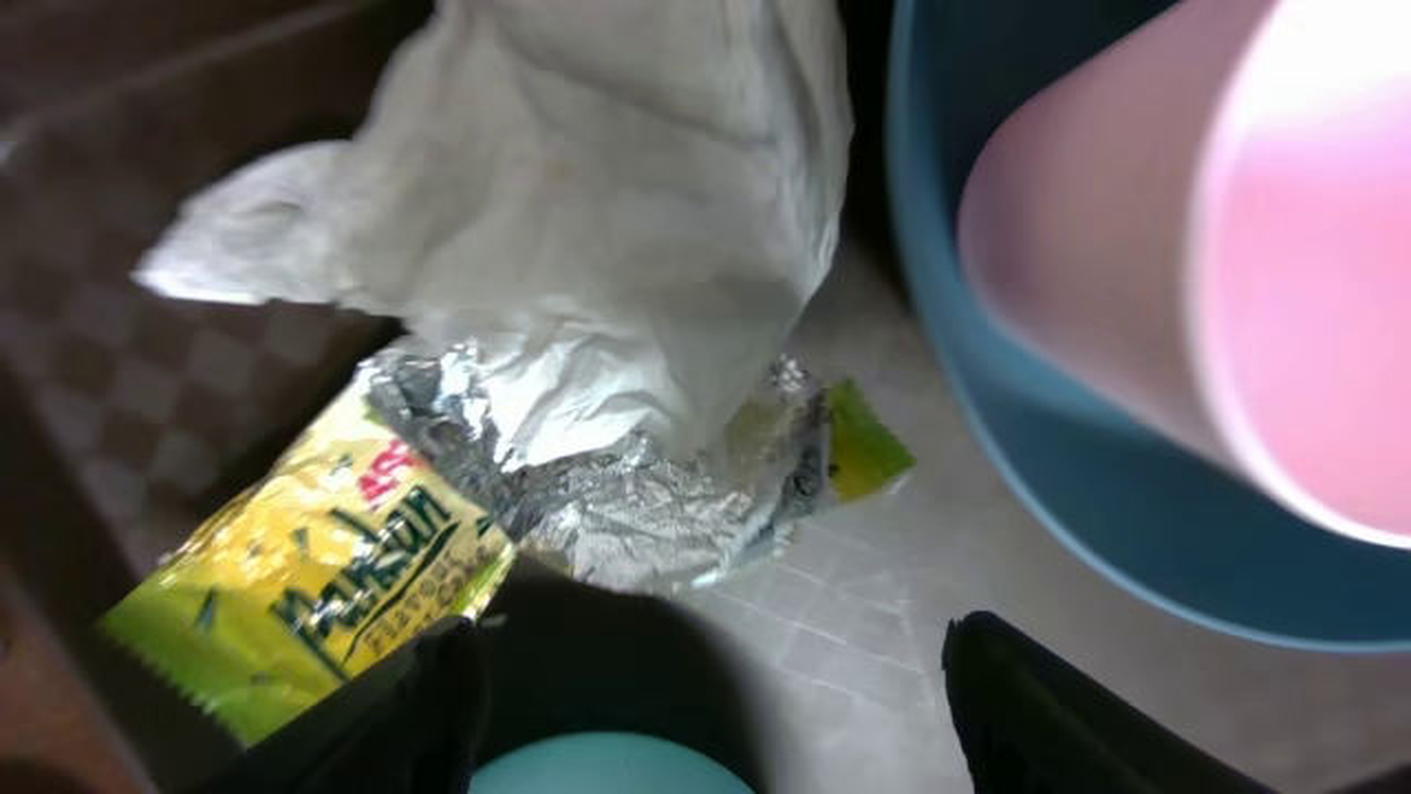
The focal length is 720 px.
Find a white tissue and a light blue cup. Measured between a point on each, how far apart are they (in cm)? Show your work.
White tissue: pixel (576, 201), depth ≈ 13.4 cm
Light blue cup: pixel (1187, 539), depth ≈ 14.7 cm
Offset across the image ≈ 14.0 cm
Depth offset = 14.7 - 13.4 = 1.3 cm
Straight-line distance = √(offset across the image² + depth offset²) = √(14.0² + 1.3²) = 14.1 cm
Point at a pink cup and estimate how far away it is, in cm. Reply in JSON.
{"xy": [1187, 199], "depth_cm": 7.6}
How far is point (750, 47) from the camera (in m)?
0.133
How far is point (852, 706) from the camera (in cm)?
18.5
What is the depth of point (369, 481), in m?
0.149
